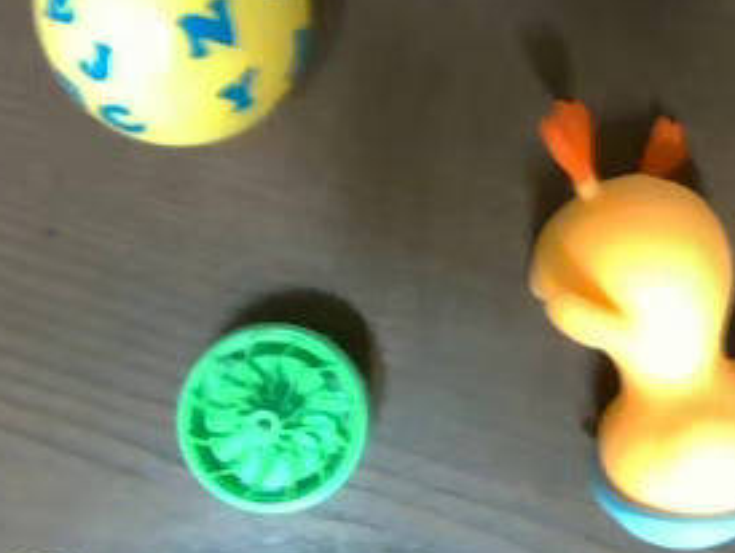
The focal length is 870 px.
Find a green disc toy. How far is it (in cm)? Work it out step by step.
Position in the image: (272, 395)
Edges: (178, 418), (366, 418)
Size in pixels = 366 − 178 = 188 px
Actual size ≈ 5.0 cm
Distance = focal length × actual size ÷ size in pixels = 870 × 5.0 ÷ 188 = 23.1 cm
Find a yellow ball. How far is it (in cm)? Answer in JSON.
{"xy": [170, 4], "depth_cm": 19.4}
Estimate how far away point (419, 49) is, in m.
0.262
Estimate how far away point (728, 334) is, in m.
0.271
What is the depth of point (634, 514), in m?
0.234
